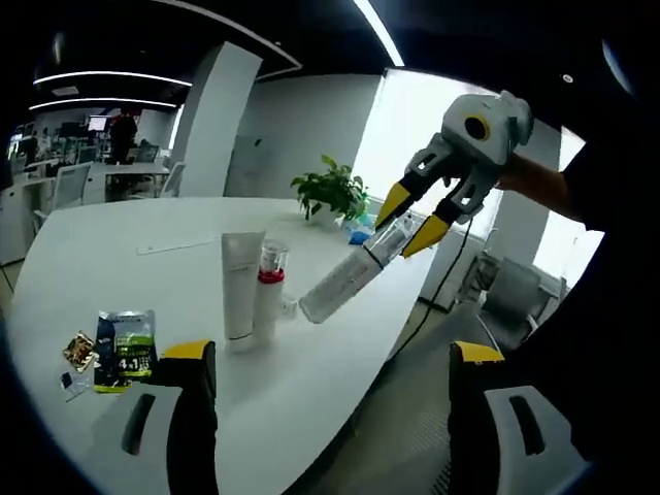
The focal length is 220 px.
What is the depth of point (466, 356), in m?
0.079
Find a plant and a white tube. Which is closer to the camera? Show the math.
Plant: pixel (333, 188), depth ≈ 104.7 cm
White tube: pixel (241, 248), depth ≈ 23.2 cm
Compare the depths: 23.2 < 104.7
Closer: white tube
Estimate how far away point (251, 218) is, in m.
0.939
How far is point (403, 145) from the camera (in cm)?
229.2
